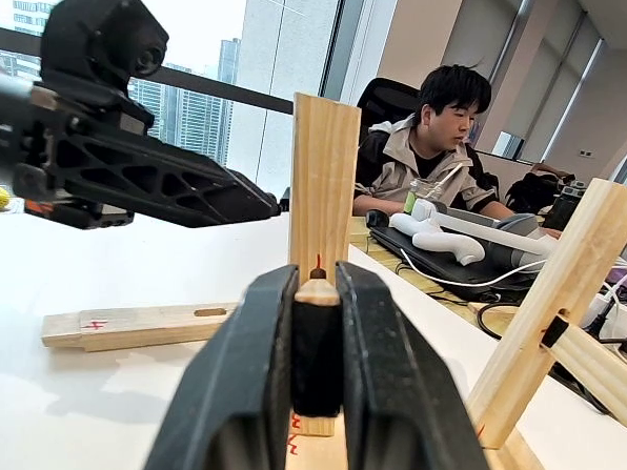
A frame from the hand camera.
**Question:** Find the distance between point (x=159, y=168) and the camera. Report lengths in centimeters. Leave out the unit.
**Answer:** 13.0

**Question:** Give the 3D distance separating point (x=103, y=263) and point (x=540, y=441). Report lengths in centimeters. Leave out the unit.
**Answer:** 50.0

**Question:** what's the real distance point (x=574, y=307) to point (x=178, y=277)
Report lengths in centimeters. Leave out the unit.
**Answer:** 38.8

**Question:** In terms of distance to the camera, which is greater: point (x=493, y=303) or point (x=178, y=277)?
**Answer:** point (x=493, y=303)

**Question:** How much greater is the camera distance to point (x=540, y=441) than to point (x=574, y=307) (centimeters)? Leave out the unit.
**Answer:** 8.4

